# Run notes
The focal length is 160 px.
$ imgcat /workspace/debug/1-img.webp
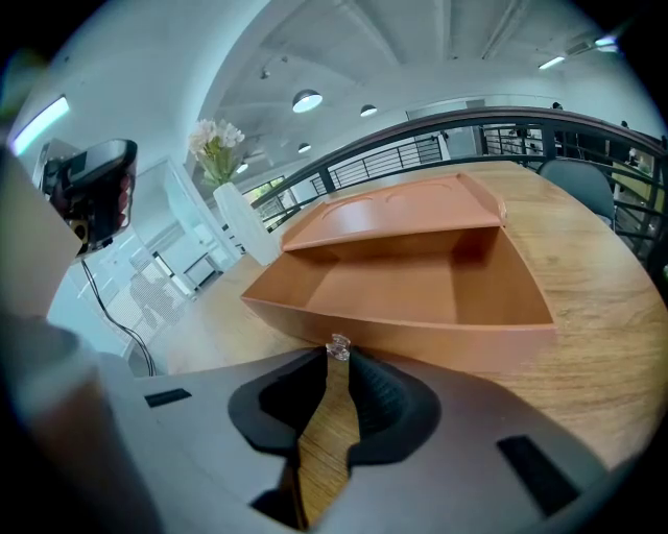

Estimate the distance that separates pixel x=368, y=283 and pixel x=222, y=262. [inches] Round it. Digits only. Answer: 145
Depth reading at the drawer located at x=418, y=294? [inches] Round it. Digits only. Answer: 6
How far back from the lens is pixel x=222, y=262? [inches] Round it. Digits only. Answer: 115
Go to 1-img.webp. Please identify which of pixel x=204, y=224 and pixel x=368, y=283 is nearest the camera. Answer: pixel x=368, y=283
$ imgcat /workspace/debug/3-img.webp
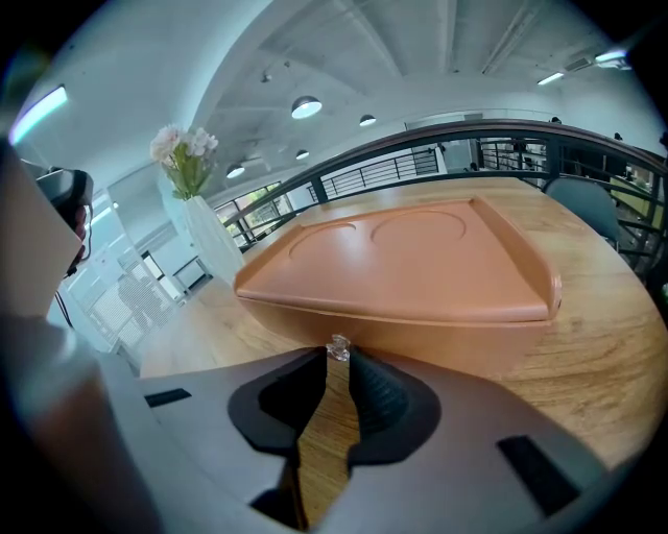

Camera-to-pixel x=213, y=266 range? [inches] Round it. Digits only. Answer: 12
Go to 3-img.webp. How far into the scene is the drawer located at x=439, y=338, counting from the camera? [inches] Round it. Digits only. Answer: 3
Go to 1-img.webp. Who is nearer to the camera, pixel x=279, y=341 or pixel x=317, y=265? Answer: pixel x=279, y=341
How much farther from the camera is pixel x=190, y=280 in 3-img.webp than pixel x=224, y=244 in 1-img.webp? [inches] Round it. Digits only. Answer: 41
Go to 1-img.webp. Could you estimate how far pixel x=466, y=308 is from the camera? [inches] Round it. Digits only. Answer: 5
